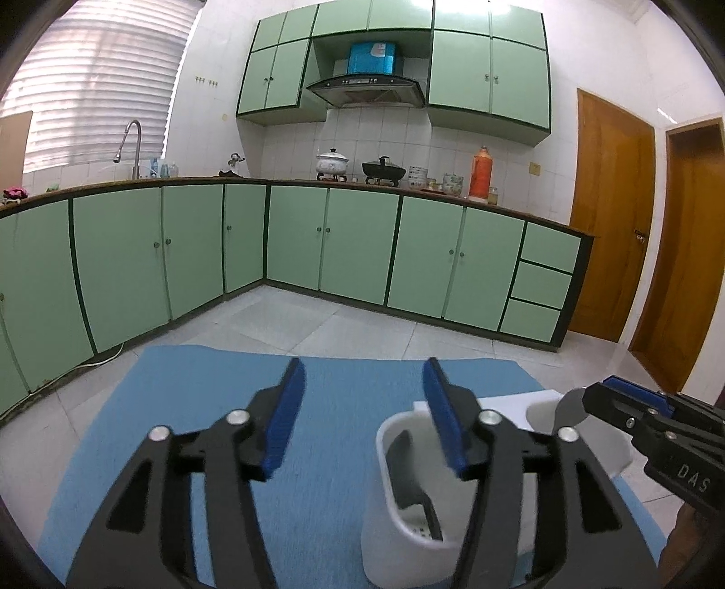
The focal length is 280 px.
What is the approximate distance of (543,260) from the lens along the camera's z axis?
1.364 metres

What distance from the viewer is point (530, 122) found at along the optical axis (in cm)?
120.5

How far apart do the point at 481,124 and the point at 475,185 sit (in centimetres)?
53.8

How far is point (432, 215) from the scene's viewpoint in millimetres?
1512

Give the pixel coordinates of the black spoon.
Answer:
[415,487]

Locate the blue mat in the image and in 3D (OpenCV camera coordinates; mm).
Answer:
(190,408), at (-182, 116, 235)

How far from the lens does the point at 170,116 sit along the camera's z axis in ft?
4.065

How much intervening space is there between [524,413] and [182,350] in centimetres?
39.4

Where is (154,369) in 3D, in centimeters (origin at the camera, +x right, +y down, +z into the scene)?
(-26.6, 9.1, 27.1)

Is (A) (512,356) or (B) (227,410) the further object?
(A) (512,356)

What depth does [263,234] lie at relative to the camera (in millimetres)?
1901

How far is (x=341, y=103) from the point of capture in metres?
1.875

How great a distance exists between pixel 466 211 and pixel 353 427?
144.9cm

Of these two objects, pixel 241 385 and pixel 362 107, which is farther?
pixel 362 107

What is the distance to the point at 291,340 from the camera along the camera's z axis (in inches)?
53.81

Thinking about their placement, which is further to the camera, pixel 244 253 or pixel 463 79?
pixel 244 253

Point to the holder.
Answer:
(385, 526)

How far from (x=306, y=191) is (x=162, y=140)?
1.130m

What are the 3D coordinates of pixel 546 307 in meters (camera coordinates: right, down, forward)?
(1.103, 0.061, 1.434)

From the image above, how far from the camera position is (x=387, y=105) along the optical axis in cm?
184.3
